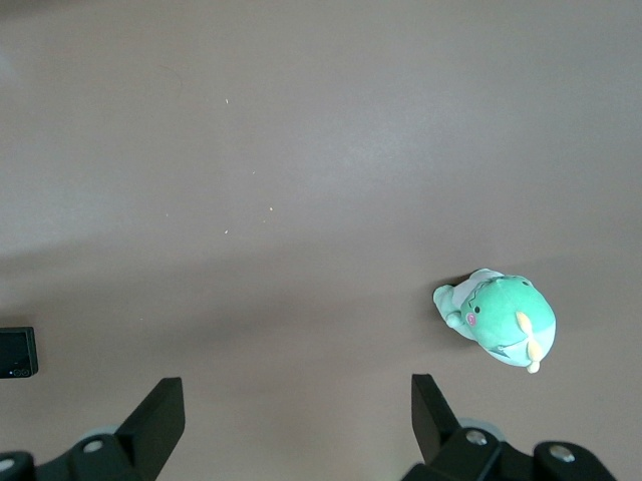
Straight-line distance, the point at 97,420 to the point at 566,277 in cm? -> 82.5 cm
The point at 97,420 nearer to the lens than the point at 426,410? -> nope
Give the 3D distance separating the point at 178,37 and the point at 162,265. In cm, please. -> 35.3 cm
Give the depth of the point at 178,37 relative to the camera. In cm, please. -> 58.2 cm
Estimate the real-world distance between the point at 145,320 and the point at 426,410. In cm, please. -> 61.4 cm
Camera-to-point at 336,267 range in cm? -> 62.8 cm
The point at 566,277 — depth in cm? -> 62.8 cm
